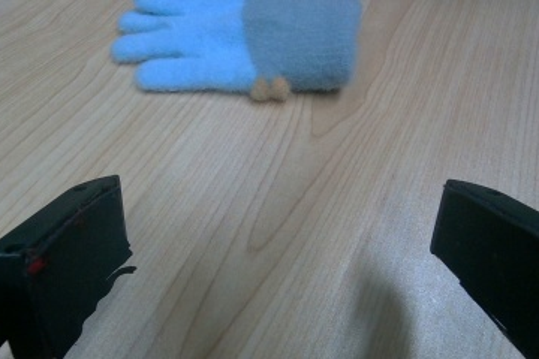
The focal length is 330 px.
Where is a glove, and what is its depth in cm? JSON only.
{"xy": [238, 45], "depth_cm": 16.1}
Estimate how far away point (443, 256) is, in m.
0.086
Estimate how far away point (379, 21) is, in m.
0.186
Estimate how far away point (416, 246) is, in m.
0.115
